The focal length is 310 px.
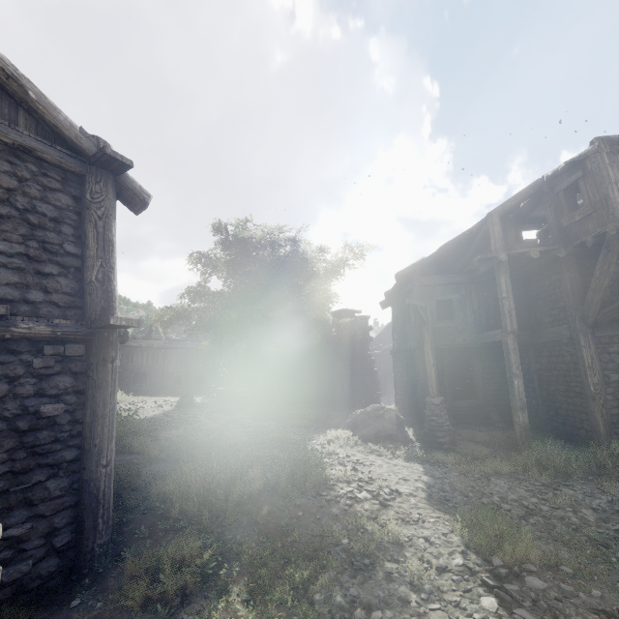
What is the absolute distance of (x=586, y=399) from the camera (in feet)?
33.3

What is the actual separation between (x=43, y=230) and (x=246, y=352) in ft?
74.0

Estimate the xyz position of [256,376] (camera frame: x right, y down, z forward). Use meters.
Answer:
(-4.59, 5.85, 26.94)

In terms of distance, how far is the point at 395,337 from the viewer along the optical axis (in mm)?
18312

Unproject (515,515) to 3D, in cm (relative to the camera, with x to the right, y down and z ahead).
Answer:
(403, 403, 605)

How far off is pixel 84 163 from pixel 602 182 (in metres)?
13.4

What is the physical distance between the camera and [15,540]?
160 inches

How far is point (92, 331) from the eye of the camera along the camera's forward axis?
5.02 metres

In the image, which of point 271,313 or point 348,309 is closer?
point 271,313

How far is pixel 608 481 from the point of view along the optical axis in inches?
284

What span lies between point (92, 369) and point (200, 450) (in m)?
4.77

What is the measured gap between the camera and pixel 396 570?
4.47m

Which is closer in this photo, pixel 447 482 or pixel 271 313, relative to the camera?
pixel 447 482

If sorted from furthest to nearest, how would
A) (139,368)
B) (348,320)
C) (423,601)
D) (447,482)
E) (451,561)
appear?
1. (139,368)
2. (348,320)
3. (447,482)
4. (451,561)
5. (423,601)

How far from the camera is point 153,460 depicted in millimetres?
8242

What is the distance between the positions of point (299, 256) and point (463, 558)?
1377cm

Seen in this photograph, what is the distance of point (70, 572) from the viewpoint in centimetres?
446

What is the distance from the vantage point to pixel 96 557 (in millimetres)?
4633

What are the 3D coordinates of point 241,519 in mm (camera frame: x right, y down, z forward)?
(-1171, 3613, 5316)

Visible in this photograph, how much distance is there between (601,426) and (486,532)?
801 cm

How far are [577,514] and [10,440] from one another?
9762 millimetres

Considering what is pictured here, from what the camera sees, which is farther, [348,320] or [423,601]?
[348,320]

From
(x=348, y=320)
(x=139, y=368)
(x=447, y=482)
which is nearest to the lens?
(x=447, y=482)
